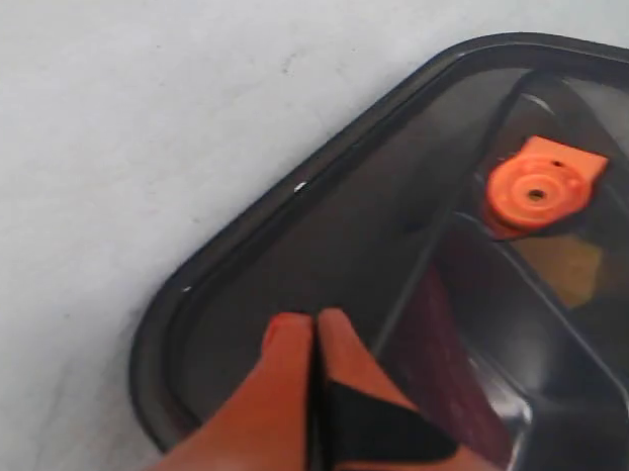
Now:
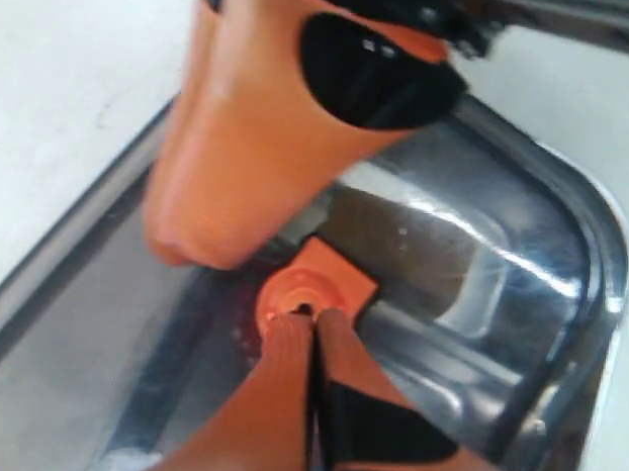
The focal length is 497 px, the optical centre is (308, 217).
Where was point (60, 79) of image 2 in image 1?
[252, 13]
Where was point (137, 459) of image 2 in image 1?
hidden
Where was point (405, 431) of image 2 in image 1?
on the gripper
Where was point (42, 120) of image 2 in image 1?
[233, 43]
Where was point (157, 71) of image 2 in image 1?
[329, 41]
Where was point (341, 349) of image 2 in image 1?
on the gripper
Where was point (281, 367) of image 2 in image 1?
on the gripper
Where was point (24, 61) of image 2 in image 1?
out of view
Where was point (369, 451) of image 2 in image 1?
on the gripper
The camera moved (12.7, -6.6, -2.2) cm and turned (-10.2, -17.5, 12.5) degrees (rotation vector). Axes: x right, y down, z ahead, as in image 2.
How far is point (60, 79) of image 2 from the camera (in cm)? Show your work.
Same point in image 1: (252, 13)
Lens distortion: small
With the camera's turn undone = (252, 13) rotated by (10.2, 17.5, -12.5) degrees = (349, -97)
Shift in x = 349 - 60 = 289 px
Pixels from centre = 349 - 308 = 41 px
Depth = (focal length × move right - pixels from centre × move ahead) / shift = (497 × 12.7 - 41 × (-2.2)) / 289 = (6311.9 - (-90.2)) / 289 = 6402.1 / 289 = 22.2 cm
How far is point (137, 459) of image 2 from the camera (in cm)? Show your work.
Same point in image 1: hidden, so can't triangulate
Estimated depth ≈ 20.3 cm
